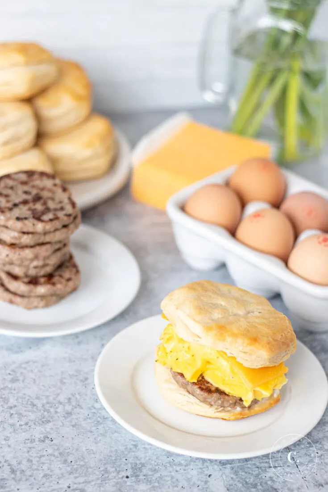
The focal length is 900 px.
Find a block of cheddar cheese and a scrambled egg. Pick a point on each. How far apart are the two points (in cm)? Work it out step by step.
Block of cheddar cheese: pixel (185, 158), depth ≈ 84.4 cm
Scrambled egg: pixel (218, 368), depth ≈ 58.6 cm
Difference in the image plane ≈ 16.2 cm
Depth difference = 84.4 - 58.6 = 25.8 cm
Straight-line distance = √(difference in the image plane² + depth difference²) = √(16.2² + 25.8²) = 30.5 cm
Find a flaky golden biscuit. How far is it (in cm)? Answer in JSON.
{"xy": [230, 323], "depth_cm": 57.9}
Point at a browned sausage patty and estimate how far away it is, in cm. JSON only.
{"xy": [208, 392], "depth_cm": 58.6}
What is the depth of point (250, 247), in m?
0.688
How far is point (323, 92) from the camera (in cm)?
86.9
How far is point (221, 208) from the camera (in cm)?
71.1
